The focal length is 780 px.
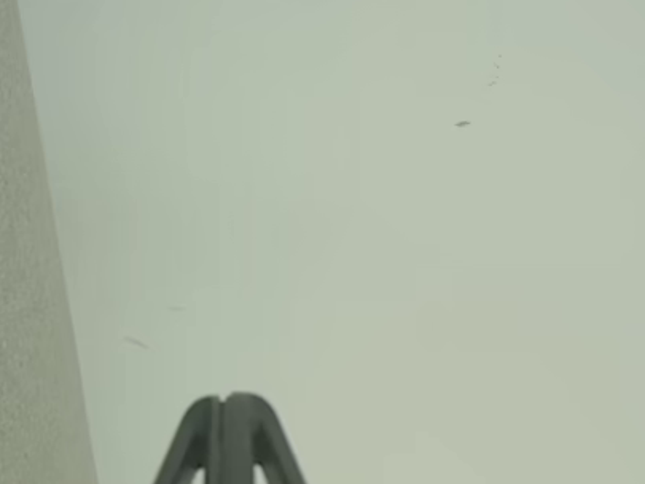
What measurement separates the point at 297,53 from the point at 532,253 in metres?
0.228

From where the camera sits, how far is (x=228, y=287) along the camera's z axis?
0.602 meters

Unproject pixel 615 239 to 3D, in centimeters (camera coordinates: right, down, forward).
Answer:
(21.3, 0.1, 60.4)

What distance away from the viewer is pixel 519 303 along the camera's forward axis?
618 mm

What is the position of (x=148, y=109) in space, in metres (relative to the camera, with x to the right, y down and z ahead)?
(-0.121, -0.092, 0.551)

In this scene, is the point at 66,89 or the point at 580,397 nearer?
the point at 66,89

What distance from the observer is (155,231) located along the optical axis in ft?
1.909

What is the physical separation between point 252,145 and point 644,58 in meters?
0.266

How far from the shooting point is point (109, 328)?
1.986ft

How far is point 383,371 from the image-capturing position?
630mm

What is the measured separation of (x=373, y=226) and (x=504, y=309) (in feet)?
0.403

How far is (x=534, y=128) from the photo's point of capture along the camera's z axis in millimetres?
581

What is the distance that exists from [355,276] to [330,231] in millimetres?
41

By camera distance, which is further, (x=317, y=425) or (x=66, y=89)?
(x=317, y=425)

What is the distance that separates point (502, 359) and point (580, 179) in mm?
145

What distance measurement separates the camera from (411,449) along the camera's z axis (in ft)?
2.100

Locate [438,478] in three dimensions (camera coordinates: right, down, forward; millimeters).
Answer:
(100, 198, 642)

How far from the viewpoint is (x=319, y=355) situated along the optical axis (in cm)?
62.4

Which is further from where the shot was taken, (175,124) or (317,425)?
(317,425)

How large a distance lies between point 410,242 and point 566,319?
0.137 m

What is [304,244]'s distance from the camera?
1.956 ft
